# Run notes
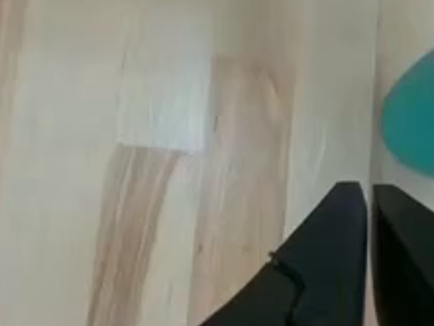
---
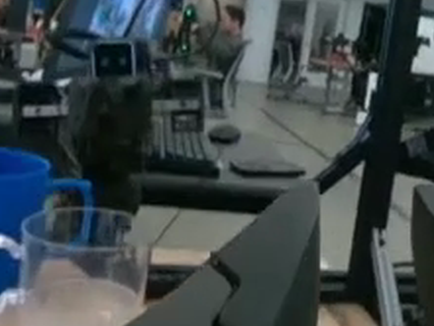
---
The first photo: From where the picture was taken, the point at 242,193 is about 326 mm away.
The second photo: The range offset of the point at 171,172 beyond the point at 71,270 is 867 mm.
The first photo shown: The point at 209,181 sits 323 mm from the camera.
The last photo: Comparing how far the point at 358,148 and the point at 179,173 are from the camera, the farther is the point at 179,173.
